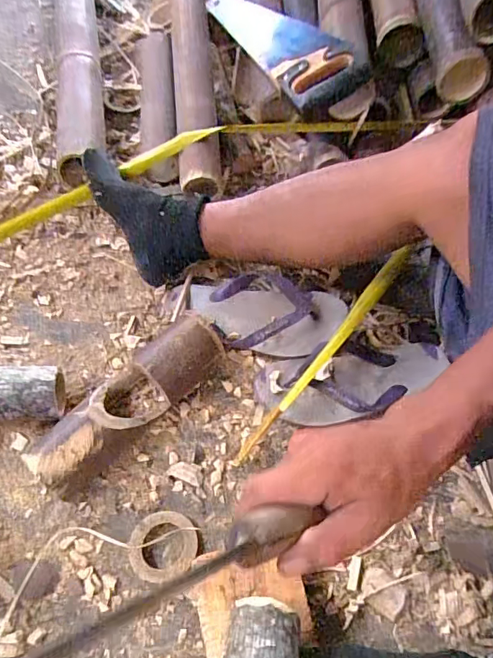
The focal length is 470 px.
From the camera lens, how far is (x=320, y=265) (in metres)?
0.626

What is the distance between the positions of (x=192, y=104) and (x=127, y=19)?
37.7cm

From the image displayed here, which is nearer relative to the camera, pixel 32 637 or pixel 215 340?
pixel 32 637

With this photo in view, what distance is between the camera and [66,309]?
0.685 metres

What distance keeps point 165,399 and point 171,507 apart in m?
0.137

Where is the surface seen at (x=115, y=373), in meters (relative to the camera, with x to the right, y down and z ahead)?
(-0.181, 0.063, 0.630)

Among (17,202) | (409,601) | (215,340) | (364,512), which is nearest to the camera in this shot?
(364,512)

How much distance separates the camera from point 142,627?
470 mm

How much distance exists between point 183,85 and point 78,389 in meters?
0.510

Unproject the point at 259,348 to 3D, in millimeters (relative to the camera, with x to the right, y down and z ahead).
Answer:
(16, 32, 657)

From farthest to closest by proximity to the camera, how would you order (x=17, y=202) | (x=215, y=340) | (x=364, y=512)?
(x=17, y=202) > (x=215, y=340) > (x=364, y=512)

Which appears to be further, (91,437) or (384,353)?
(384,353)

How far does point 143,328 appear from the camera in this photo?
0.671 metres

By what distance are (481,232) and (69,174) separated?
605 millimetres

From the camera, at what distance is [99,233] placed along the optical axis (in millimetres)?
759

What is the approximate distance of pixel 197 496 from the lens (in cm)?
55.1

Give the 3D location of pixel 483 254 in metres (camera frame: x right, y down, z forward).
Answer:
(0.243, -0.071, 0.530)

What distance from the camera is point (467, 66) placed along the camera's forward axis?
732 mm

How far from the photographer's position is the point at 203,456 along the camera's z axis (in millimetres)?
580

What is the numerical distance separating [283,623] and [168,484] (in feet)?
0.731

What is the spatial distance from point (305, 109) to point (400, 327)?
0.365 metres

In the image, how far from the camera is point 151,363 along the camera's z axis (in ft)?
1.900

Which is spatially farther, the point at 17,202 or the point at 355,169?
the point at 17,202
